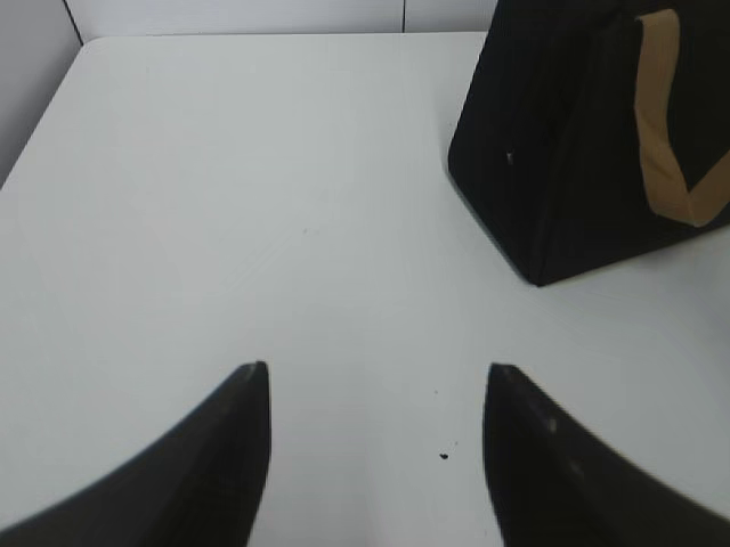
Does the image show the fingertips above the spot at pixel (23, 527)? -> Yes.
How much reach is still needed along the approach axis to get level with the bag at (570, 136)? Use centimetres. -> Approx. 20.4 centimetres.
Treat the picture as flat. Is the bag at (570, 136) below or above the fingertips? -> Above.
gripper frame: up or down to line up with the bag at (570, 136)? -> Up.
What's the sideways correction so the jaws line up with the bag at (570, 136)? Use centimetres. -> Right by 10.5 centimetres.
